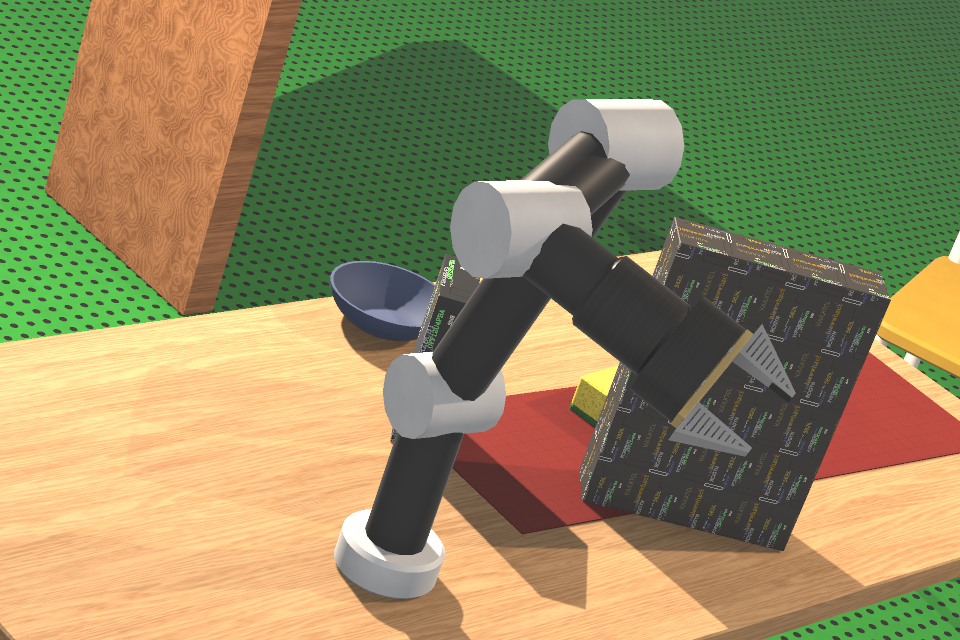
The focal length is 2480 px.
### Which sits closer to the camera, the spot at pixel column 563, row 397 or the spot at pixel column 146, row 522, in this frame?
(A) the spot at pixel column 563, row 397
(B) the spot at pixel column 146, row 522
B

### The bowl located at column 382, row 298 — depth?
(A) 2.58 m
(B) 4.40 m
A

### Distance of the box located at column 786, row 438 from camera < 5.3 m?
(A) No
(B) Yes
B

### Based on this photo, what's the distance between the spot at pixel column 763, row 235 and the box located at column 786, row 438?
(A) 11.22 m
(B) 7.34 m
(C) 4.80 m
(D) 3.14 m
D

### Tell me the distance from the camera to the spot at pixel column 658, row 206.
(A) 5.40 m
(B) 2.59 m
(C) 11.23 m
A

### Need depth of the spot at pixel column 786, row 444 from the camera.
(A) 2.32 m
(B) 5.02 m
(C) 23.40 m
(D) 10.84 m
A

